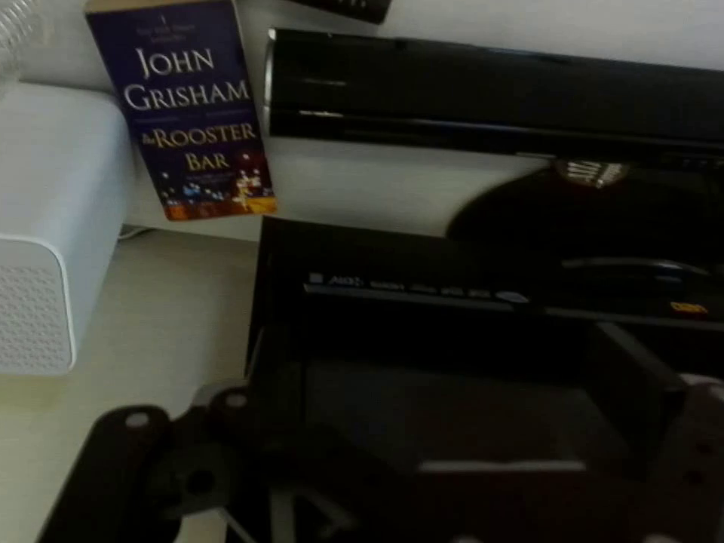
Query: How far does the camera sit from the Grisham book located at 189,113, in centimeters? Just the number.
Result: 43.1
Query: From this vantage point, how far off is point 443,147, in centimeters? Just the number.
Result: 42.0
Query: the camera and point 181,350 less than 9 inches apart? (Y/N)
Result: N.
